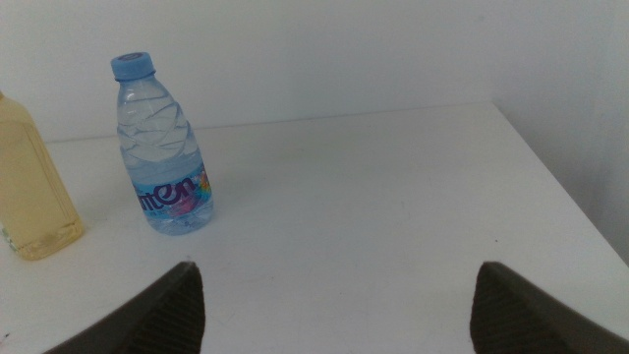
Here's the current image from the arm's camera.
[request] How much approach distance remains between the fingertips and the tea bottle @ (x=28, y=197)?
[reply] around 26cm
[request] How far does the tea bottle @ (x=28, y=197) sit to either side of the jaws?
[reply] left: 26cm
